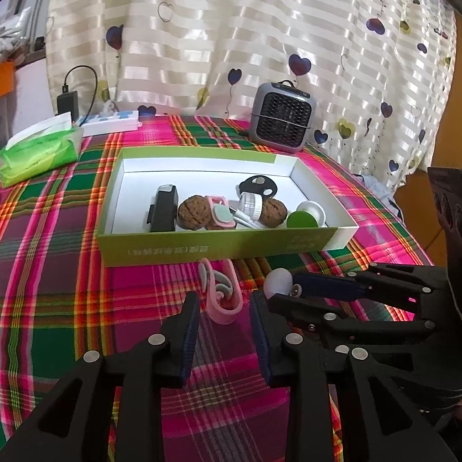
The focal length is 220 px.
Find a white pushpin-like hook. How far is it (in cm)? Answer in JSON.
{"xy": [278, 282], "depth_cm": 15.3}
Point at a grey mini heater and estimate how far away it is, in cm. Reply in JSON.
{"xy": [282, 115], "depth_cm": 35.2}
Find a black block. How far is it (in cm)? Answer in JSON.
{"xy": [164, 208], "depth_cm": 17.1}
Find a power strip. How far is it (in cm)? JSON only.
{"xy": [109, 120], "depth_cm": 33.1}
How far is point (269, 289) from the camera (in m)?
0.153
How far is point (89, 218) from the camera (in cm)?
18.5
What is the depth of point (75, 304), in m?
0.126
